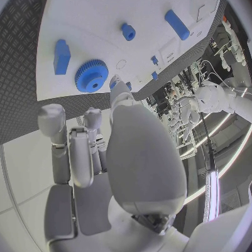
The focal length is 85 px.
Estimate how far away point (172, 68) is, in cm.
34.6
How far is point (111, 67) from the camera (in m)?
0.152
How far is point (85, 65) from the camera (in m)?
0.107
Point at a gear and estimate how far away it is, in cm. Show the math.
Position in the image: (92, 76)
Edges: (81, 92), (100, 60)
Span in the image = √((100 − 81)² + (92 − 60)²) = 37 px
Real span ≈ 5.3 cm
Distance = focal length × real span ÷ span in the image = 85 × 5.3 ÷ 37 = 12.2 cm
